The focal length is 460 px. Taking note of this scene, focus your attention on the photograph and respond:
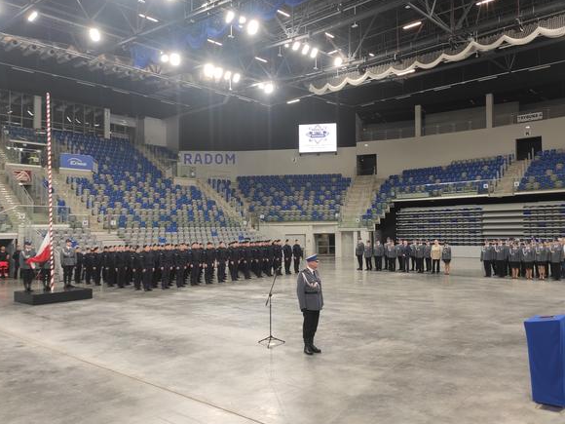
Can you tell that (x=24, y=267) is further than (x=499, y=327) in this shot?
Yes

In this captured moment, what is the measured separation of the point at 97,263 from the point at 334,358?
12473 millimetres

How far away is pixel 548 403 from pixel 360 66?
17.8m

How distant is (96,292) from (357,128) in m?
24.0

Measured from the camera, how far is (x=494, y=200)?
1027 inches

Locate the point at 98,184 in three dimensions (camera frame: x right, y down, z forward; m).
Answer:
(-10.15, -1.51, 25.94)

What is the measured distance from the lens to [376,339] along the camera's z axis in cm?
761

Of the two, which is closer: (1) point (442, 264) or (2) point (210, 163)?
(1) point (442, 264)

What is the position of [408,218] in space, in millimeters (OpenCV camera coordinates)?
(8225, 444, 29860)

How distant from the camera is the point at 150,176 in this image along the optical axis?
1159 inches

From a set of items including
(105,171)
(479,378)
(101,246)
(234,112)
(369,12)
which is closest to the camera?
(479,378)

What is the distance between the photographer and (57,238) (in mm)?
18823

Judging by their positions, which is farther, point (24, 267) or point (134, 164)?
point (134, 164)

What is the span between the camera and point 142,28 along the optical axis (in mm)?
17414

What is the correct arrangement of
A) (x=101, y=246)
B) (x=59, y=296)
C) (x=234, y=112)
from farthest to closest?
1. (x=234, y=112)
2. (x=101, y=246)
3. (x=59, y=296)

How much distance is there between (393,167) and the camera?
32378 millimetres

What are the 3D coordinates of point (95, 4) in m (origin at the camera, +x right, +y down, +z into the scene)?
(-7.01, -7.81, 17.68)

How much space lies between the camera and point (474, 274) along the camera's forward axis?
1788cm

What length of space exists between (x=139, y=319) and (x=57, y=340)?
2046mm

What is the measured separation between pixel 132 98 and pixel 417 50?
20.6 m

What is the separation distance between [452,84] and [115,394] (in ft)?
88.9

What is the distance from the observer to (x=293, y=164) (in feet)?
114

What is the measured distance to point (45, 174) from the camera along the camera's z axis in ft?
79.6
